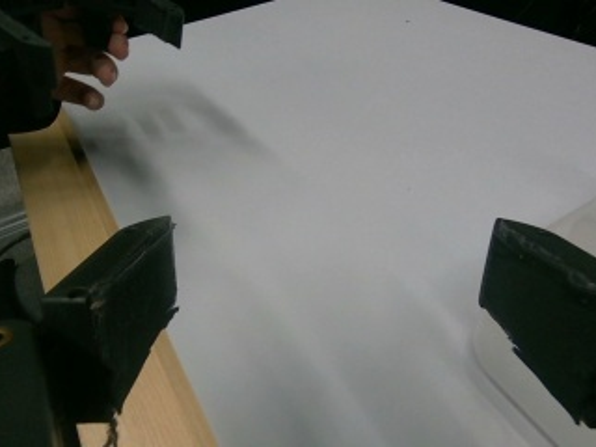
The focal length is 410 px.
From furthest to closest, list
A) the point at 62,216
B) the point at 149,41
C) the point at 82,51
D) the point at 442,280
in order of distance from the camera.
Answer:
1. the point at 149,41
2. the point at 62,216
3. the point at 82,51
4. the point at 442,280

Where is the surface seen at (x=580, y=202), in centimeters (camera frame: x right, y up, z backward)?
(18.6, 1.4, -27.0)

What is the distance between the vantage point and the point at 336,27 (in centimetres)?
51.7

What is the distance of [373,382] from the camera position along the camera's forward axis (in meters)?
0.192

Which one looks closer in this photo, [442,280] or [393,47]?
[442,280]

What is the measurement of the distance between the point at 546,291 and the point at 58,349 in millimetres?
85

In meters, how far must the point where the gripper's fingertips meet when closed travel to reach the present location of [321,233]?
0.151

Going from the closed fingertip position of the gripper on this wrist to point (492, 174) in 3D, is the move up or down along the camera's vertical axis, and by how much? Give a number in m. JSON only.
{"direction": "up", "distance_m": 0.042}

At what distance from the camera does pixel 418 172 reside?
0.302 metres

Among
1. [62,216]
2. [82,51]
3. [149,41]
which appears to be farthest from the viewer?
[149,41]

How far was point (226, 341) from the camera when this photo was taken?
0.212 m

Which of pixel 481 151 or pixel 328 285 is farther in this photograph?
pixel 481 151

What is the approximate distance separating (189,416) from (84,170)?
0.249 metres

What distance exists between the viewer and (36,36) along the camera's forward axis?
0.187 meters

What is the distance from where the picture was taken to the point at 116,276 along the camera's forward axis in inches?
2.63

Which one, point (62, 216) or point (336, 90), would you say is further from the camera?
point (336, 90)

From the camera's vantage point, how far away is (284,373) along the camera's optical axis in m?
0.198

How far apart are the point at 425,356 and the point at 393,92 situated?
0.271m

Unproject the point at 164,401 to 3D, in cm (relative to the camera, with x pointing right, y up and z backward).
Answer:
(-6.9, -9.2, -20.6)

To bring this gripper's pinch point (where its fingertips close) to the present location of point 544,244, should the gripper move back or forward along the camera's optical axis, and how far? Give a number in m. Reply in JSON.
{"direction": "back", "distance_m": 0.032}

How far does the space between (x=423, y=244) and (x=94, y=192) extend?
0.261m

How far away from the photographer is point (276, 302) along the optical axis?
0.745 ft

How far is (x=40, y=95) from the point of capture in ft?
0.644

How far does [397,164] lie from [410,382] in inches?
6.70

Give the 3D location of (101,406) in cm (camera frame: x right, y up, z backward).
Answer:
(-3.2, -3.0, -6.5)

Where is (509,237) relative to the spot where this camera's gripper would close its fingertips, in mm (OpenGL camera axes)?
(39, 3, 26)

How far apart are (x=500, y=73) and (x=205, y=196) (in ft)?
1.040
